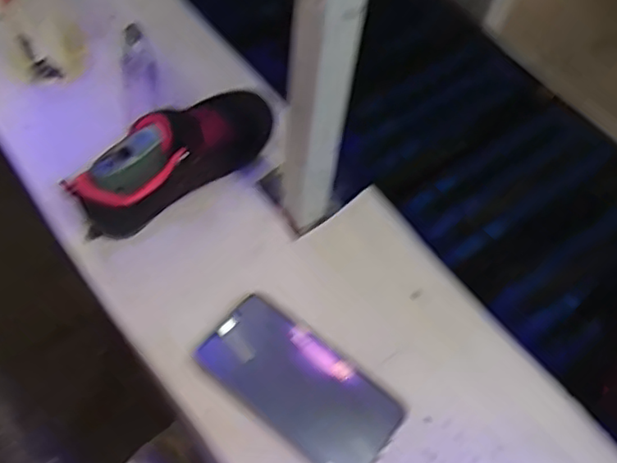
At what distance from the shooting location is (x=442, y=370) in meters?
0.52

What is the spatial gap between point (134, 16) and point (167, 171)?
10.07 inches

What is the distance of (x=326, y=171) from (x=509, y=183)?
1.035ft

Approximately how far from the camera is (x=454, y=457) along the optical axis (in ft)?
1.59

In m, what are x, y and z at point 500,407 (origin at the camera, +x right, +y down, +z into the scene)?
(0.154, 0.141, 0.508)

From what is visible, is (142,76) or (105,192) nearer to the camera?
(105,192)

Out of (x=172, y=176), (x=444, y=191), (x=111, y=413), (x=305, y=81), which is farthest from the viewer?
(x=111, y=413)

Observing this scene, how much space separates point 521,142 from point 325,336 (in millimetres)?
382

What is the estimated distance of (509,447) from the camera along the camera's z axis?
0.49 m

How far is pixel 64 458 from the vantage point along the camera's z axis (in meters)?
1.16

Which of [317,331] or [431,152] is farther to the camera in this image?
[431,152]

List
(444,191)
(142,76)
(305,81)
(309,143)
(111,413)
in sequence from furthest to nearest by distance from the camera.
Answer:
(111,413)
(444,191)
(142,76)
(309,143)
(305,81)

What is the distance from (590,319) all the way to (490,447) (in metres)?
0.21

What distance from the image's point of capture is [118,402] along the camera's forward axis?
117.8 cm

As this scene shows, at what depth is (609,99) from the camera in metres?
0.78

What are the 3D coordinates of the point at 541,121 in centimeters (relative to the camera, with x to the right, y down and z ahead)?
(27.6, -13.0, 75.6)

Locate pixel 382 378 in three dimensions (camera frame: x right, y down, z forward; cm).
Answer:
(6.0, 11.9, 51.8)

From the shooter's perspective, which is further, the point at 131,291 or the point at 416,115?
the point at 416,115

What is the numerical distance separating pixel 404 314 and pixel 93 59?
0.40 m

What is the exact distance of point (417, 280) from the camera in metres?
0.56

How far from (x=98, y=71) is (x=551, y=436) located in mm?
537

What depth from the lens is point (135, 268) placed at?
55.2 cm

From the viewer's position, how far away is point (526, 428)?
0.50 meters
